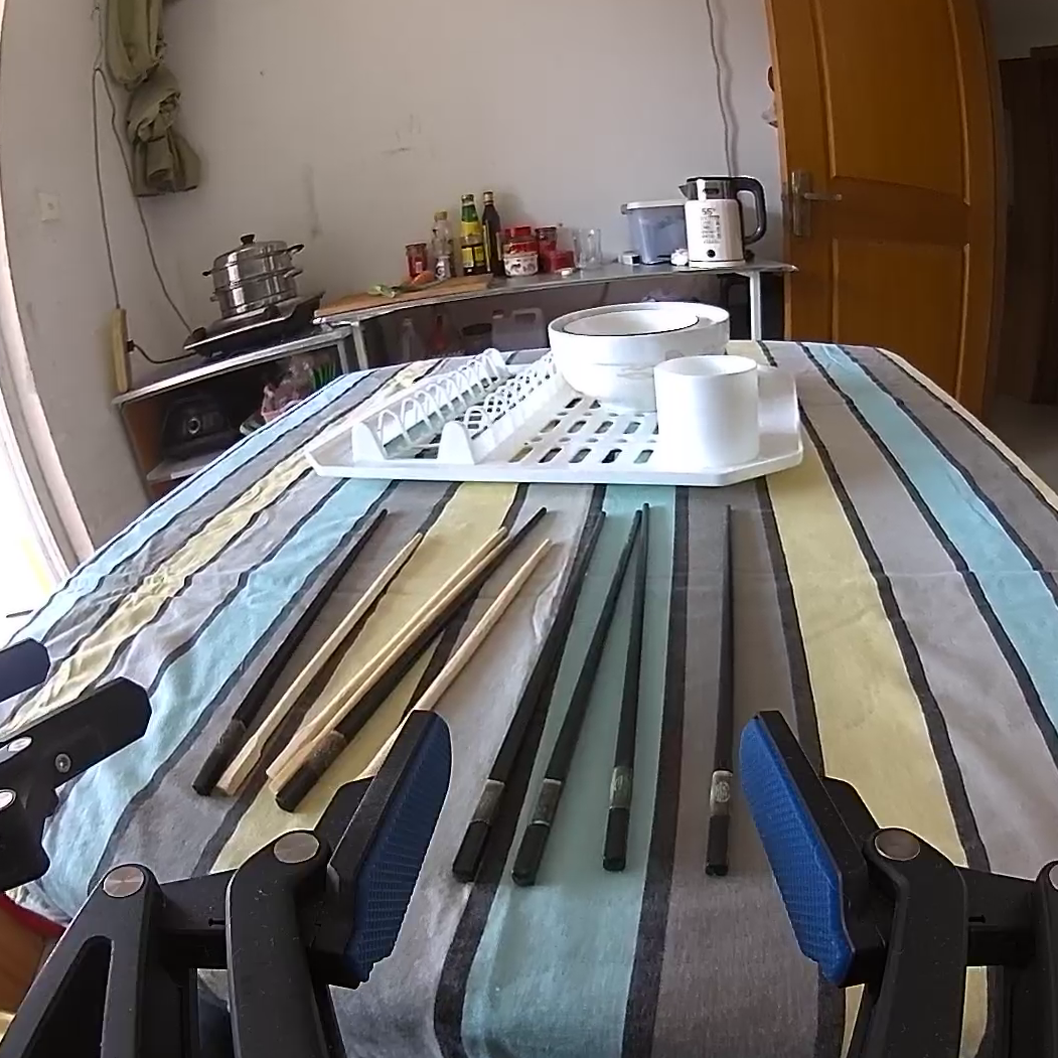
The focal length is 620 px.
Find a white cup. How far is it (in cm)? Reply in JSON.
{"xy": [704, 395], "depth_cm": 36.1}
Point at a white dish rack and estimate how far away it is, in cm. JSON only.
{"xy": [558, 427], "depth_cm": 49.1}
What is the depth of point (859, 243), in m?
1.440
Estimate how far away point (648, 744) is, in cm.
21.7
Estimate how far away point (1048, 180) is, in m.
2.015
